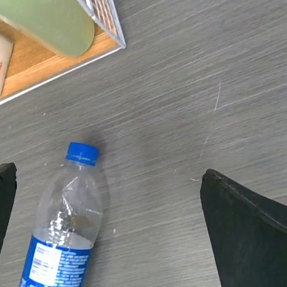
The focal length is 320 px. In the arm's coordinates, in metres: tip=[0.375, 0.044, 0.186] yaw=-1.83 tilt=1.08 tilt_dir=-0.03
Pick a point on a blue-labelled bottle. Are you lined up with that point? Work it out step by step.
Blue-labelled bottle: pixel (61, 253)
Spot straight below the gripper: (179, 180)
Offset right in the image ≈ -0.099 m
Offset up in the image ≈ -0.065 m
Image right, in the arm's axes = (cos(yaw), sin(yaw)) = (cos(-1.83), sin(-1.83)) = (-0.256, -0.967)
Image up, in the arm's axes = (-sin(yaw), cos(yaw)) = (0.967, -0.256)
Move = offset right · image right + offset up · image up = -0.099 · (-0.256, -0.967) + (-0.065) · (0.967, -0.256) = (-0.038, 0.112) m
Target = tip + move = (0.375, 0.044) + (-0.038, 0.112) = (0.337, 0.156) m
Length of the move = √((-0.038)² + 0.112²) = 0.118 m
Lined up (within 0.02 m)? 0.118 ≥ 0.02, so no
